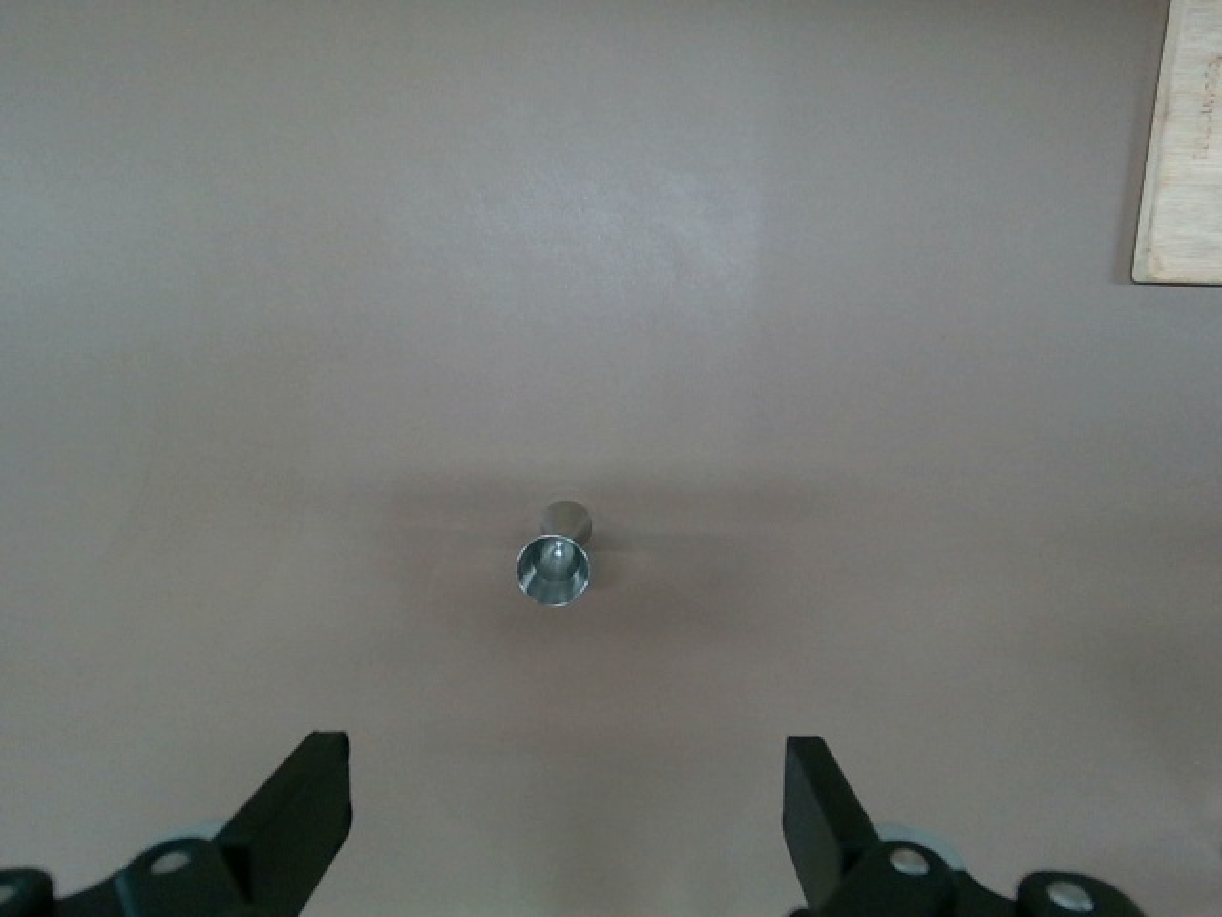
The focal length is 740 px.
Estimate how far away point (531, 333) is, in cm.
55.9
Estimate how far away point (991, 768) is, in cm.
62.7
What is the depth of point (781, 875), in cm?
64.8
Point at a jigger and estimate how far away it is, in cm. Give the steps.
Pixel: (554, 564)
Edge pixels: (522, 551), (587, 554)
Size in the image = √((587 - 522)² + (554 - 551)²) = 65 px
Physical size ≈ 4.3 cm
Depth = focal length · physical size / size in the image = 740 · 4.3 / 65 = 49.0 cm
